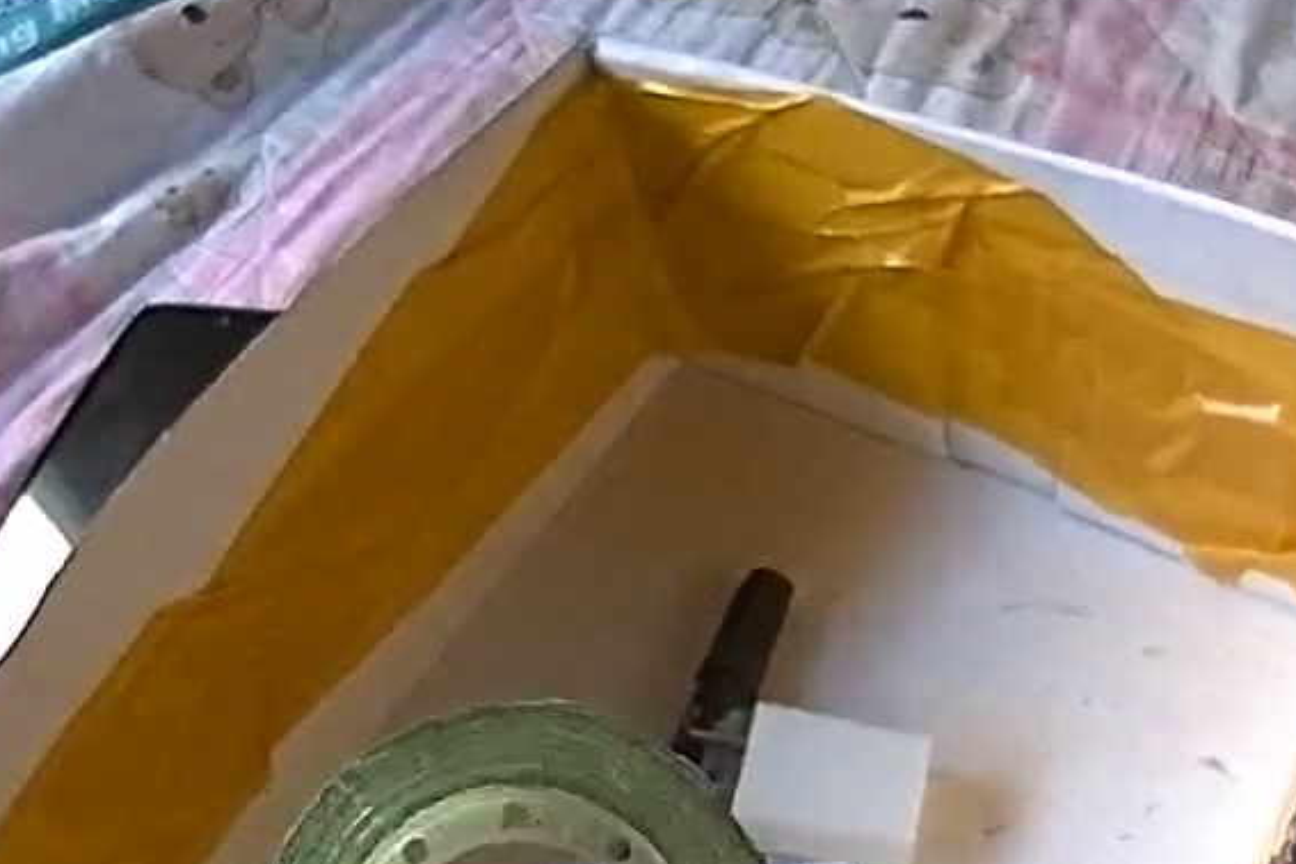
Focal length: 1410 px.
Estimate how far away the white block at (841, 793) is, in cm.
32.0
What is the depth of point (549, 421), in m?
0.39
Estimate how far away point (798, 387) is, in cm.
40.3
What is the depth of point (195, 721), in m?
0.32
